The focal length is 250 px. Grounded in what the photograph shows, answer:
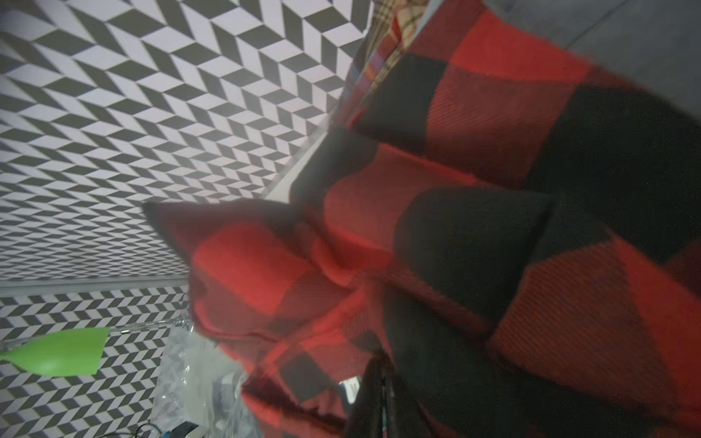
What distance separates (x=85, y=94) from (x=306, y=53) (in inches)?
8.24

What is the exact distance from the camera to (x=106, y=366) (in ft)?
2.064

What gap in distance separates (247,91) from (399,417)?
0.961ft

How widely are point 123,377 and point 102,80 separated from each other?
0.765 meters

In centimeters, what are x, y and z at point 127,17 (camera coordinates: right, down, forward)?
(-17.1, -14.4, 18.5)

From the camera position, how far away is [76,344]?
0.447 m

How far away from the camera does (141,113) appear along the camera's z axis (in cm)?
25.6

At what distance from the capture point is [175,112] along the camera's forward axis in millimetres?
265

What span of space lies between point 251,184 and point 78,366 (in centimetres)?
44.6

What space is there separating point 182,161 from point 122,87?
0.367 feet

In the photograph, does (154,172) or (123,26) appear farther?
(154,172)

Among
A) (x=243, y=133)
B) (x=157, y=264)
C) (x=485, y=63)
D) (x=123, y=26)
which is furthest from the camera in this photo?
(x=157, y=264)

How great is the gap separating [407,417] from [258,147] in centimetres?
34.2

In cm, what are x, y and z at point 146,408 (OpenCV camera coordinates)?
(-57.2, 47.8, 67.5)

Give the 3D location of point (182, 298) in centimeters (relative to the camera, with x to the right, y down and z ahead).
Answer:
(-53.4, 21.7, 76.0)

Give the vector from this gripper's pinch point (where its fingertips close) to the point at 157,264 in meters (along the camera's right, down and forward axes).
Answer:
(-0.513, 0.050, 0.539)

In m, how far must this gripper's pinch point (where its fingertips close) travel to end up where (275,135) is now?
0.299

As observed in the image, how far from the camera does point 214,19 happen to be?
0.647 ft

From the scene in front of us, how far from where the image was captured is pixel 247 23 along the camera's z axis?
0.669 ft

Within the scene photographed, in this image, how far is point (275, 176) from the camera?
400 mm

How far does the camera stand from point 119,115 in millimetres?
254

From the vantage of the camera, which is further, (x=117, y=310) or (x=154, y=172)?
(x=117, y=310)

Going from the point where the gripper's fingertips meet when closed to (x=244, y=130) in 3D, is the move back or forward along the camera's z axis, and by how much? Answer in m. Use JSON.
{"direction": "forward", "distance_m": 0.212}

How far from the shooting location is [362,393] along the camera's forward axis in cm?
7.1

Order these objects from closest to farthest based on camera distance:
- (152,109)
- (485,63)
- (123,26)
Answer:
(485,63) < (123,26) < (152,109)

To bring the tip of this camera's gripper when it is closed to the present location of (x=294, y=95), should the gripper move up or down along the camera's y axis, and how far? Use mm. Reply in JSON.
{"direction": "up", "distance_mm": 185}
